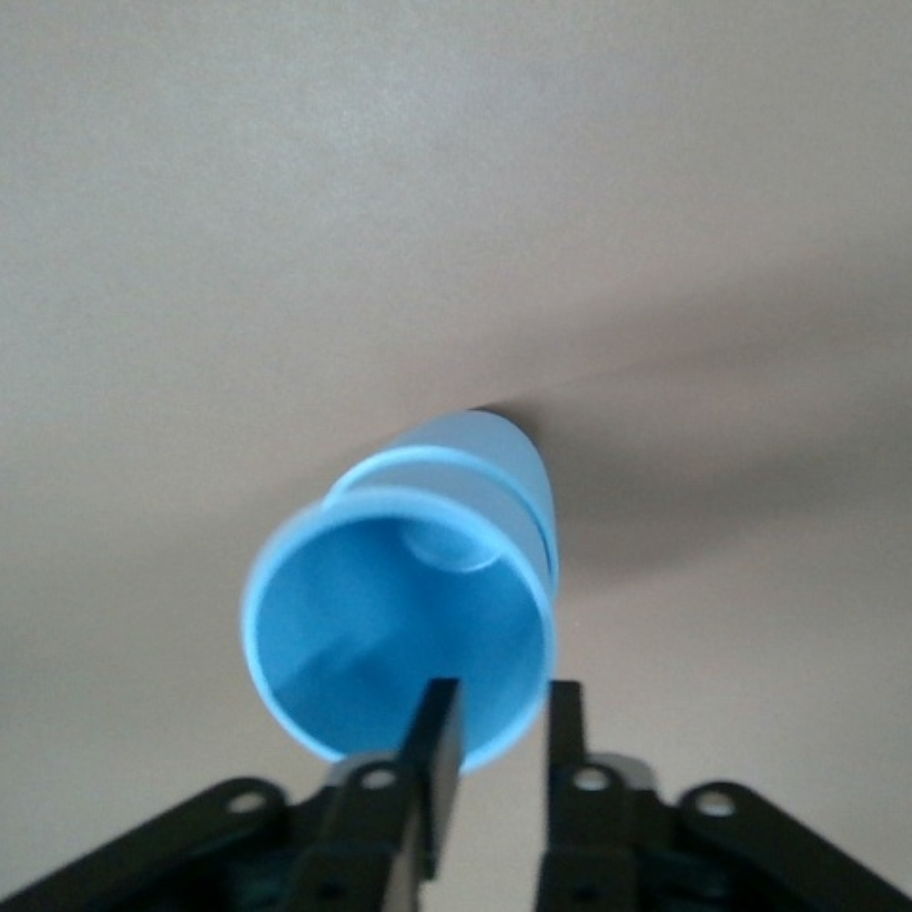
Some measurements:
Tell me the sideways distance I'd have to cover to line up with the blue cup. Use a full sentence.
The left-right offset of the blue cup with respect to the end effector is 0.045 metres left.

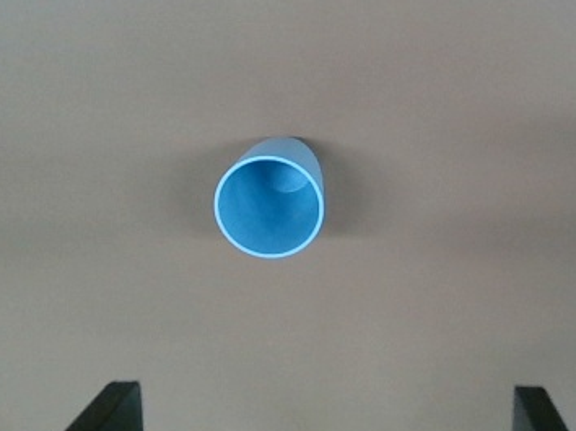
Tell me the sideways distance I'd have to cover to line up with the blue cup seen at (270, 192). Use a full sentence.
The left-right offset of the blue cup seen at (270, 192) with respect to the end effector is 0.075 metres left.

